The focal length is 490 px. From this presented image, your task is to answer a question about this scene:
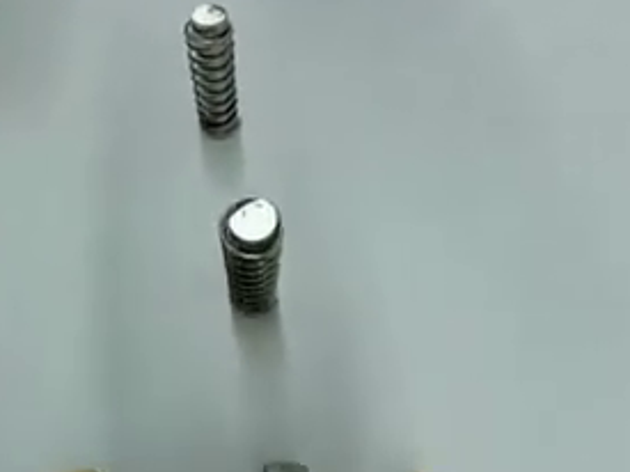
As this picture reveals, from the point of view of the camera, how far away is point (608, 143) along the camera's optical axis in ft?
0.719

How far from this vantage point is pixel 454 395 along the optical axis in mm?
157

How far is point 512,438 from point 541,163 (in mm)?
121

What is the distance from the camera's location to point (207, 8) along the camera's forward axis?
141 millimetres

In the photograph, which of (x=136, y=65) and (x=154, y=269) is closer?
(x=154, y=269)

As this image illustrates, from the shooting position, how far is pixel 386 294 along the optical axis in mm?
169

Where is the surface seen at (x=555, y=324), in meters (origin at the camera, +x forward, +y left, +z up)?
(0.173, -0.096, -0.032)

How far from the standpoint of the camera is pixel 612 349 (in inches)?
6.77

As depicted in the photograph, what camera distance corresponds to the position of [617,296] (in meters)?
0.182

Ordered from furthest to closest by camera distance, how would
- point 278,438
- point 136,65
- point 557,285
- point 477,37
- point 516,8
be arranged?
point 516,8 > point 477,37 > point 136,65 > point 557,285 > point 278,438

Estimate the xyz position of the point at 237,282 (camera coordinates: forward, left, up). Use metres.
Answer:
(0.137, 0.022, -0.013)

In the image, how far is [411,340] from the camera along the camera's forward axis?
0.536 feet

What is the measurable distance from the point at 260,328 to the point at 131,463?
62 mm

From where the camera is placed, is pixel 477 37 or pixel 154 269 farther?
pixel 477 37

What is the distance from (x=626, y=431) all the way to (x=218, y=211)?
0.615ft

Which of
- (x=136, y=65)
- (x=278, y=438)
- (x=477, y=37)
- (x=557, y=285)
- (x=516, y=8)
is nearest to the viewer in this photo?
(x=278, y=438)

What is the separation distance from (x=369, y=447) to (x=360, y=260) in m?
0.065

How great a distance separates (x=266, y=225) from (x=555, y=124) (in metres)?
0.178

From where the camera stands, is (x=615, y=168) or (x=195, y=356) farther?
(x=615, y=168)

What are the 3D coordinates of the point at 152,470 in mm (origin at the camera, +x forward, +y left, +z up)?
(135, 50, -75)

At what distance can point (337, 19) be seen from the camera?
227 millimetres

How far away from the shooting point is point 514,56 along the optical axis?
0.234 metres
